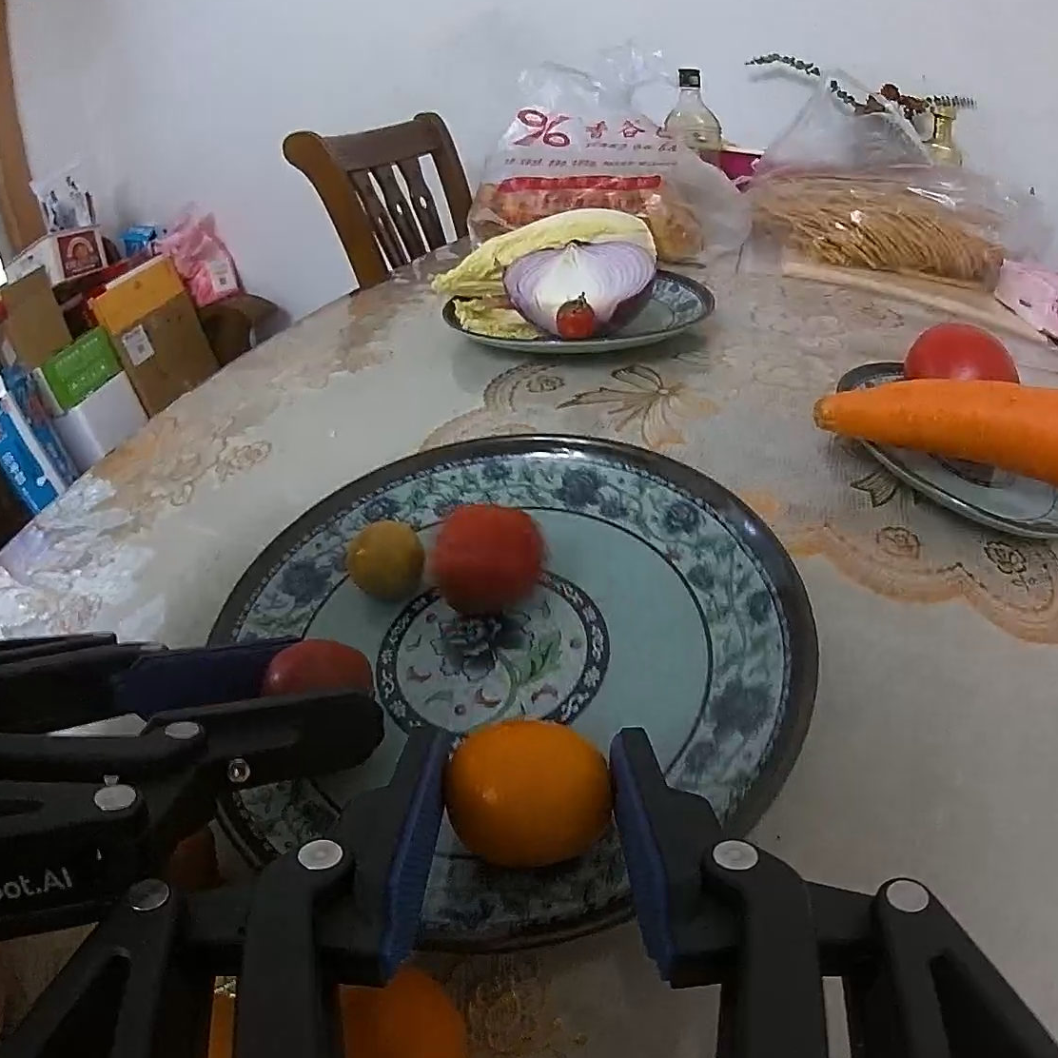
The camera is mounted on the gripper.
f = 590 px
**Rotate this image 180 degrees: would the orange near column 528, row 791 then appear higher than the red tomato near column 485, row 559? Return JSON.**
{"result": "yes"}

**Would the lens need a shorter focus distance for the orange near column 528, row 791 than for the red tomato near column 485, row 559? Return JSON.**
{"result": "yes"}

